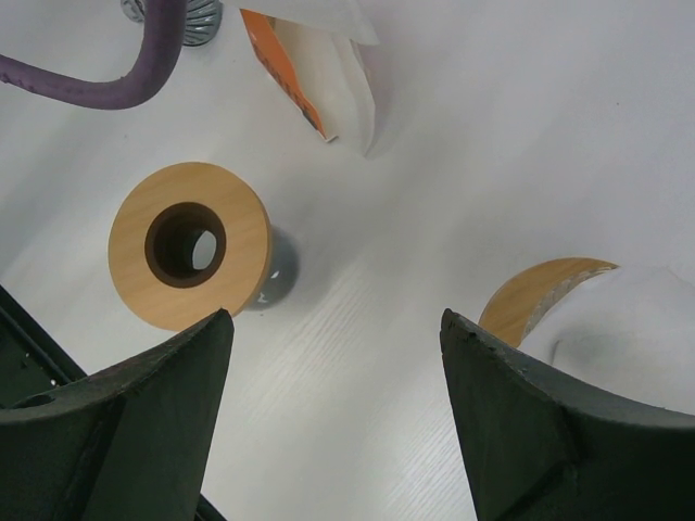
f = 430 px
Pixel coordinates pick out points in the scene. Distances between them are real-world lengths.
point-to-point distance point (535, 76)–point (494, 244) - 17 cm
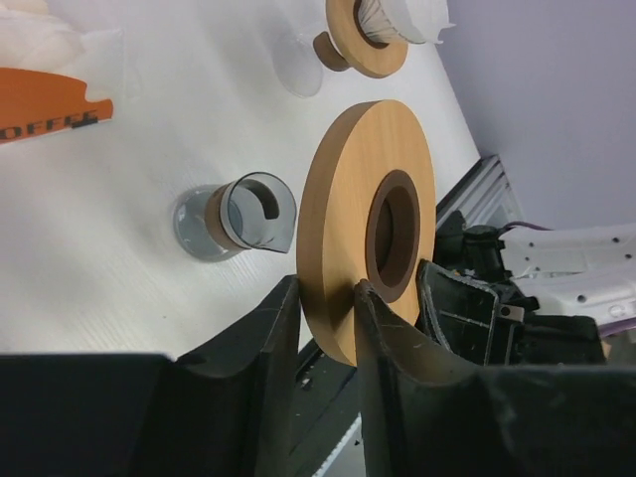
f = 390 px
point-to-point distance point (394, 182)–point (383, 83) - 55 cm
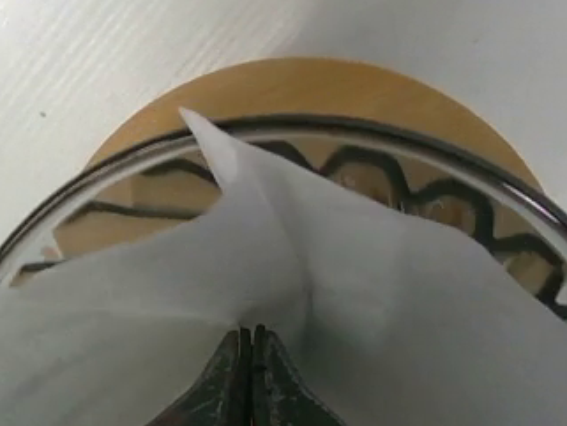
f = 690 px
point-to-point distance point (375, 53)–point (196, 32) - 7 cm
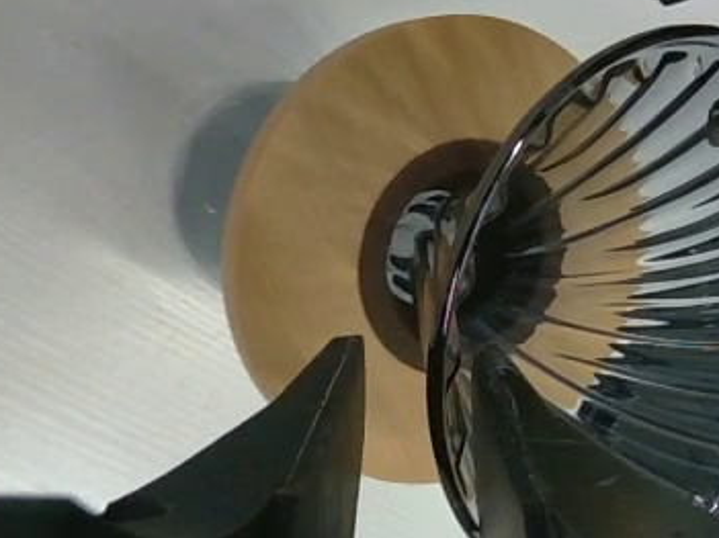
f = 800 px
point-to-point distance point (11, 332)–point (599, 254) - 21 cm
